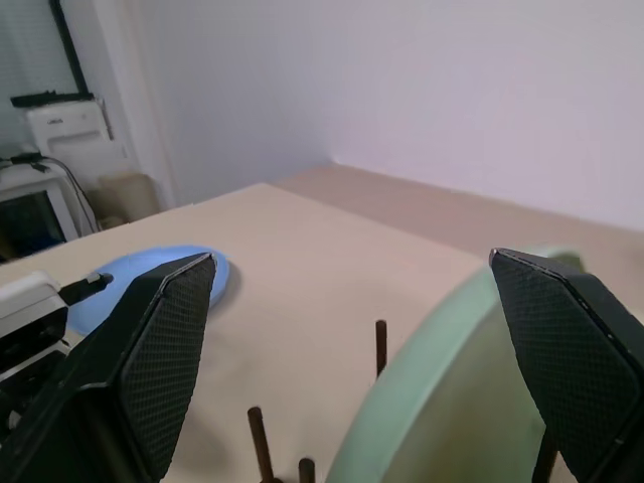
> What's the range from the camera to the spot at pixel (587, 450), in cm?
Around 6.6 cm
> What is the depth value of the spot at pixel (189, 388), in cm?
Around 8.2 cm
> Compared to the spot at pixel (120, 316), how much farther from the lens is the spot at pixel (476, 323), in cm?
Around 3.0 cm
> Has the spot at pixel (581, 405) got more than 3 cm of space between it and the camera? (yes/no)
Yes
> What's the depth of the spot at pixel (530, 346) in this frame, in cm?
Around 8.2 cm
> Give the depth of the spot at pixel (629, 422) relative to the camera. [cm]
Around 6.1 cm
